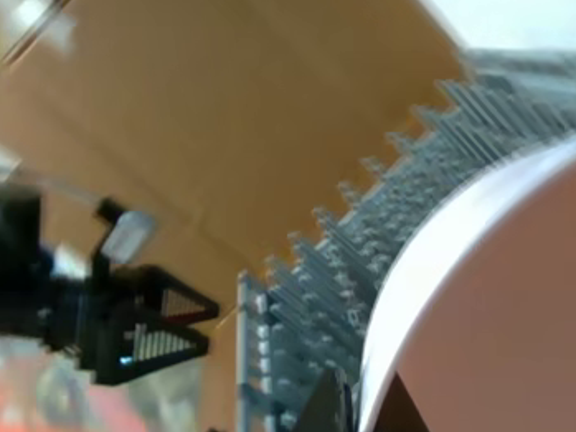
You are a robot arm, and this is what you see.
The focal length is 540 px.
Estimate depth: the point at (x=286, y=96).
Roughly 1.011 metres from the viewpoint.
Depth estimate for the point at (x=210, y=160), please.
1.032 metres from the camera.
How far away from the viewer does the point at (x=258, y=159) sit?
Approximately 1.033 metres.
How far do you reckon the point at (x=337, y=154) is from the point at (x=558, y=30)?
Looks like 0.451 metres.
